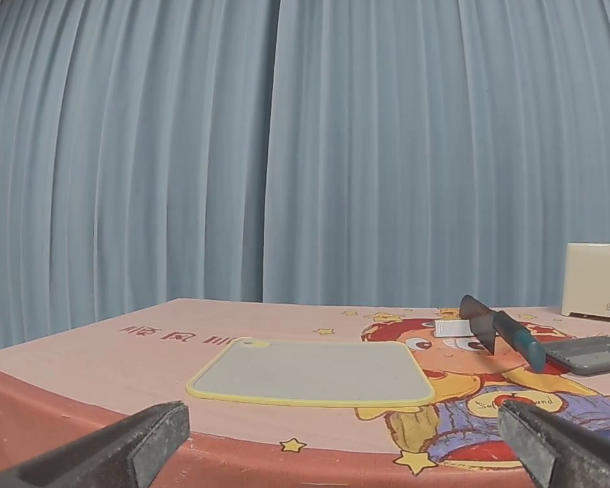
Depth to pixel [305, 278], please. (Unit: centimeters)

Around 130.2 cm.

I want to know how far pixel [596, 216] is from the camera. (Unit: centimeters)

It's about 108.2 cm away.

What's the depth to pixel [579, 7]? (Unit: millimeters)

That's 1056 mm.

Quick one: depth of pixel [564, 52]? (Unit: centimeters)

Around 108.8 cm.

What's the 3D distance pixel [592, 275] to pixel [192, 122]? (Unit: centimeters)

approx 150.1 cm

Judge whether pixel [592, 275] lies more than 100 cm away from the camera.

no

